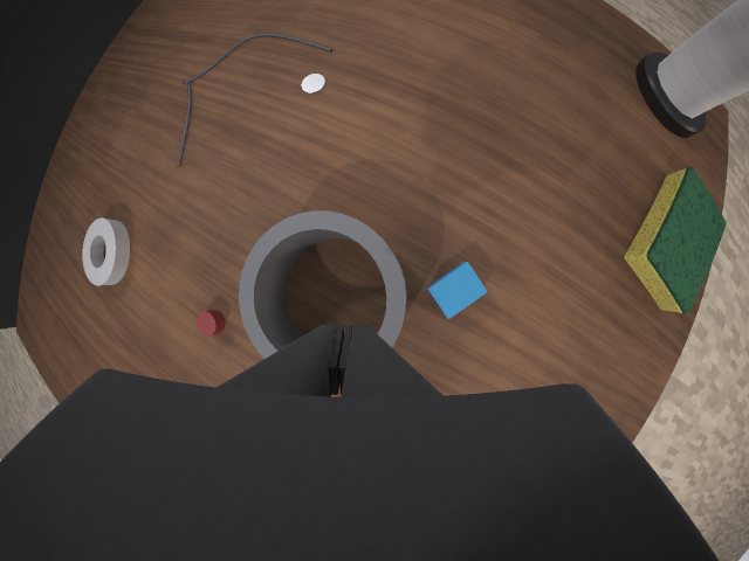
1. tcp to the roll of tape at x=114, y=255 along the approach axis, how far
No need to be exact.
Roughly 11 centimetres ahead of the tips.
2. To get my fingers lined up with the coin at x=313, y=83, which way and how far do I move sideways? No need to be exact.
Should be 4 centimetres left.
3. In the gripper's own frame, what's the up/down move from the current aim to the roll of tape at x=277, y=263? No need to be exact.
Around 1 centimetre up, I think.
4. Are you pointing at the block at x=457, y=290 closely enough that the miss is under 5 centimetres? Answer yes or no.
no
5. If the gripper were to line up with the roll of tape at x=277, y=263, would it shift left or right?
My answer: left.
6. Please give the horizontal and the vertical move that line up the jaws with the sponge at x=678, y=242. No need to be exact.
That's 23 centimetres right and 4 centimetres up.
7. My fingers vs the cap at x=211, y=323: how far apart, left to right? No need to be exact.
11 centimetres left, more or less.
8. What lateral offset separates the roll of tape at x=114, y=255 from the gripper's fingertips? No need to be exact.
My estimate is 22 centimetres left.
